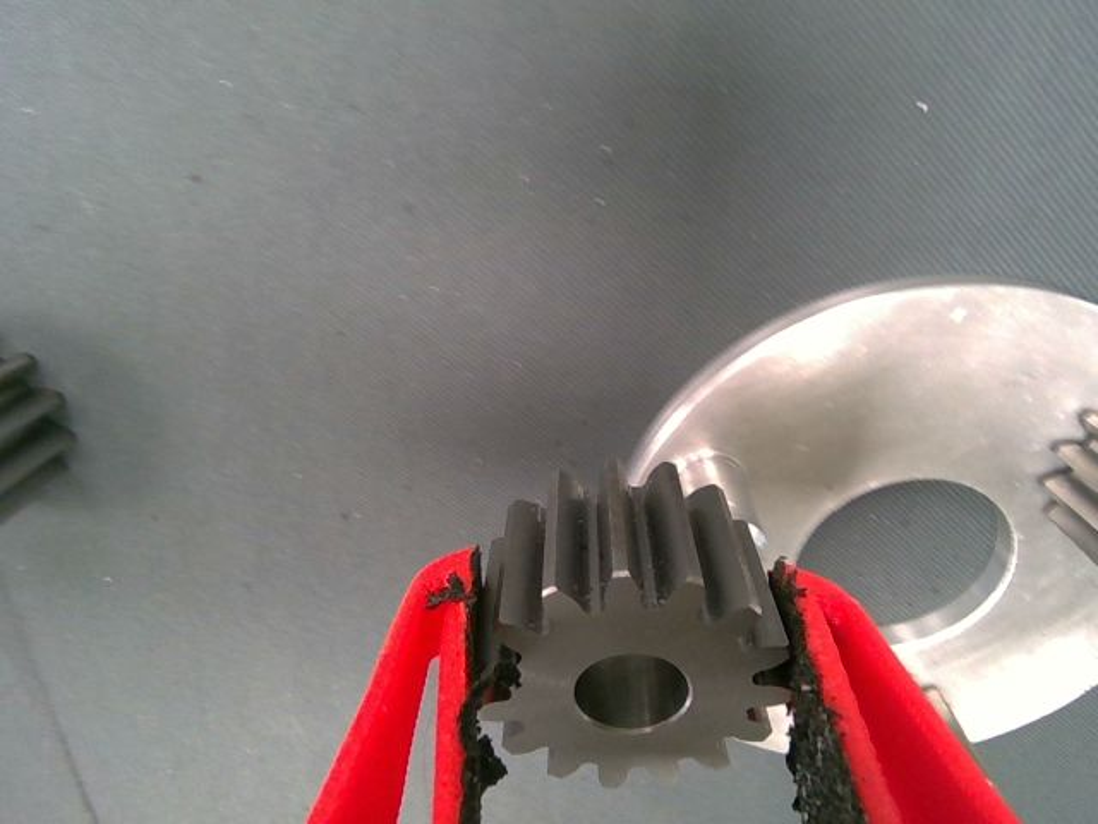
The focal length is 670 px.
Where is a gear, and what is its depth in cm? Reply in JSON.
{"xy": [627, 593], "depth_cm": 7.7}
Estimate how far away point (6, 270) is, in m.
0.143
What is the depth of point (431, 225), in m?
0.136
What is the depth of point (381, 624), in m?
0.187
